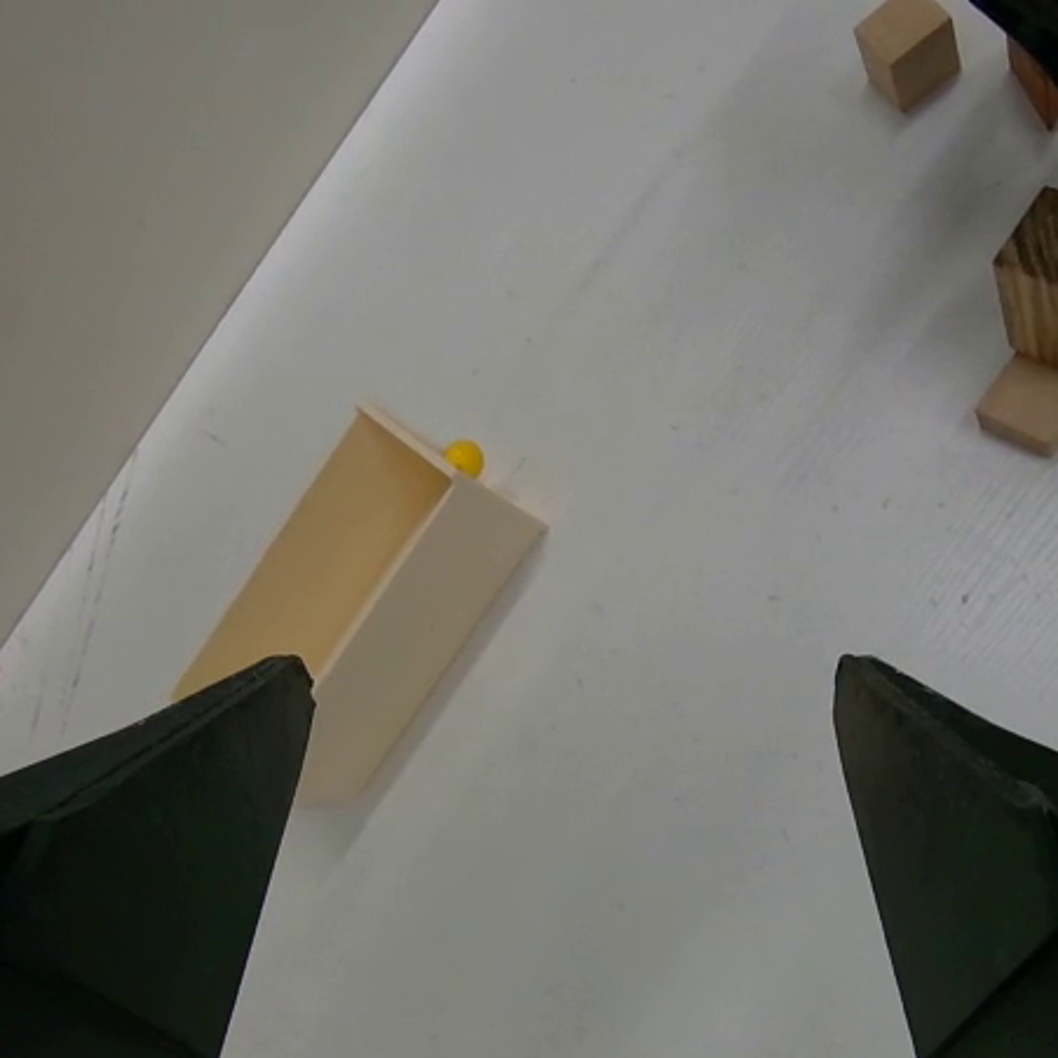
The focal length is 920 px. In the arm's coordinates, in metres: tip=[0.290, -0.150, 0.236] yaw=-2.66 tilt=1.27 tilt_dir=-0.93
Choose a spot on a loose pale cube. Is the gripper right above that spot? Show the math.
Loose pale cube: pixel (906, 45)
Where the gripper would land: (879, 798)
Gap right in the picture ≈ 0.054 m
Gap up in the picture ≈ 0.298 m
Picture right, in the arm's axes = (cos(yaw), sin(yaw)) = (cos(-2.66), sin(-2.66)) = (-0.886, -0.463)
Picture up, in the arm's axes = (-sin(yaw), cos(yaw)) = (0.463, -0.886)
Move = gap right · picture right + gap up · picture up = 0.054 · (-0.886, -0.463) + 0.298 · (0.463, -0.886) = (0.090, -0.289) m
Target = tip + move = (0.290, -0.150) + (0.090, -0.289) = (0.380, -0.439) m
Distance to move = √(0.090² + (-0.289)²) = 0.303 m
Lined up (within 0.02 m)? 0.303 ≥ 0.02, so no
